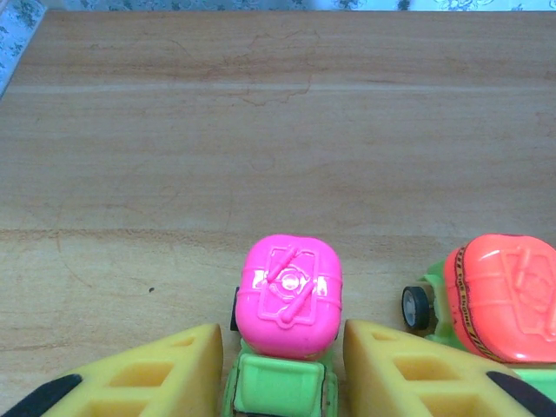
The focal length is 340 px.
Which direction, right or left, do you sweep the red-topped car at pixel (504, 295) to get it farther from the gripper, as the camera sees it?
right
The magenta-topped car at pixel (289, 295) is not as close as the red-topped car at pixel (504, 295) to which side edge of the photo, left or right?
right
